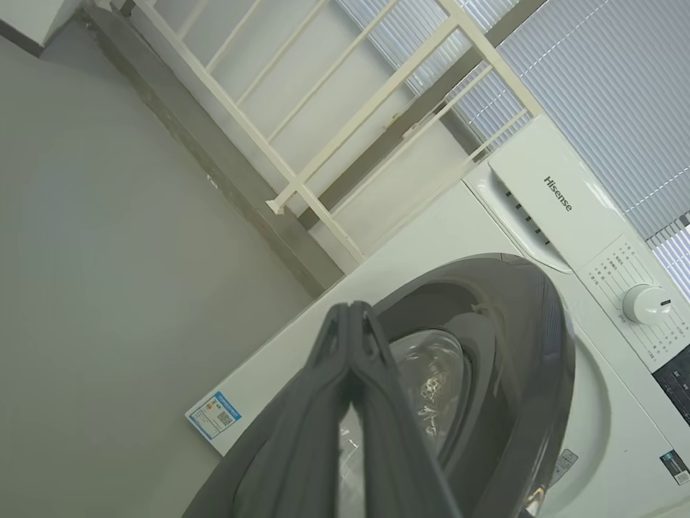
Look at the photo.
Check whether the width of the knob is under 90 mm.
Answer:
yes
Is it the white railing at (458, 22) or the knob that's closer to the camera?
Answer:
knob
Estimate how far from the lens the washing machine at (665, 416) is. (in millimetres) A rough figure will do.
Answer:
478
